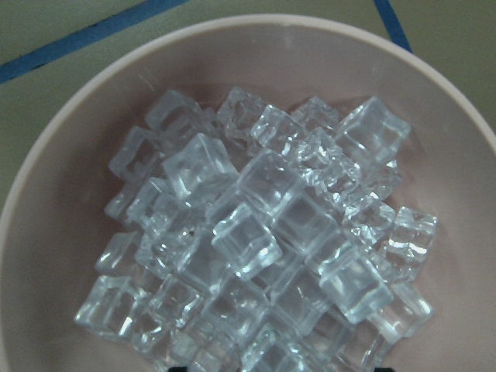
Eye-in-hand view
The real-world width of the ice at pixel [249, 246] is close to 2.3 cm.
